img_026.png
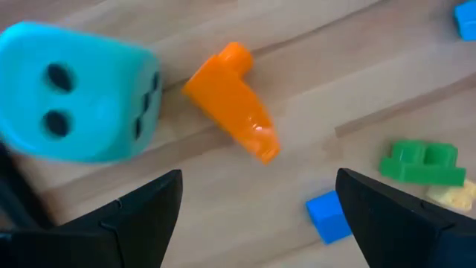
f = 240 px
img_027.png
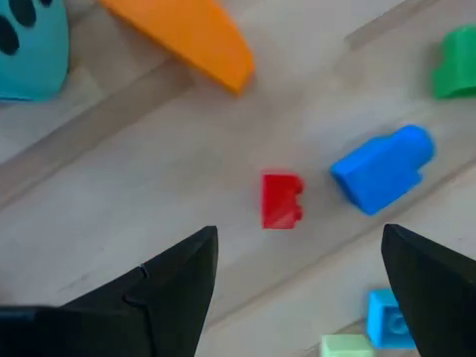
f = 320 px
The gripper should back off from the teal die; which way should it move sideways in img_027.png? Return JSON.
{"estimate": "right"}

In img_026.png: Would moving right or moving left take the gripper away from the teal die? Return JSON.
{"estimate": "right"}

